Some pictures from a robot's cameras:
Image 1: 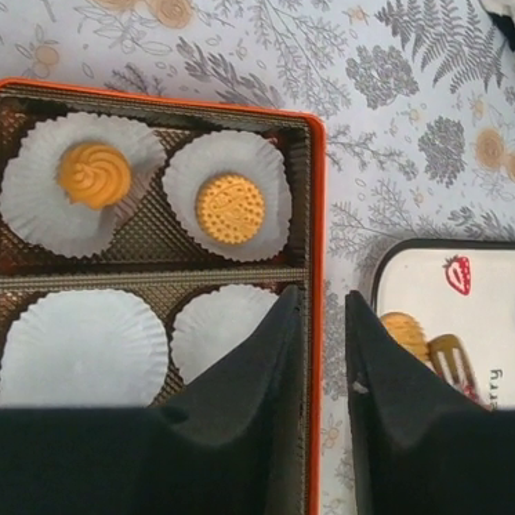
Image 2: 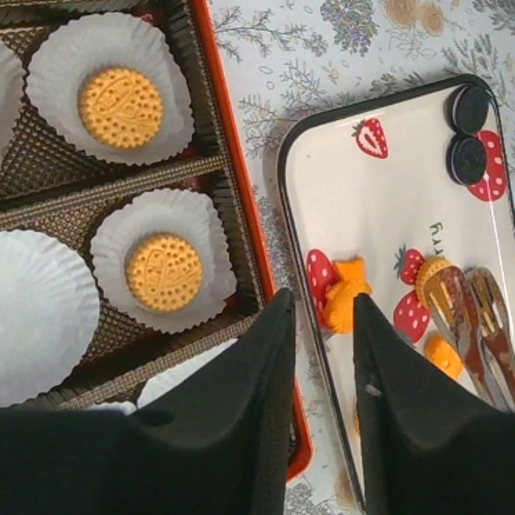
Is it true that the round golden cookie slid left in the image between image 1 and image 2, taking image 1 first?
yes
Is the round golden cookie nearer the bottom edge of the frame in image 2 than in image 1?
no
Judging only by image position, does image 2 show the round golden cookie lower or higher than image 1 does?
higher
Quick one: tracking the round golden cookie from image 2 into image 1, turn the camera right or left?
right
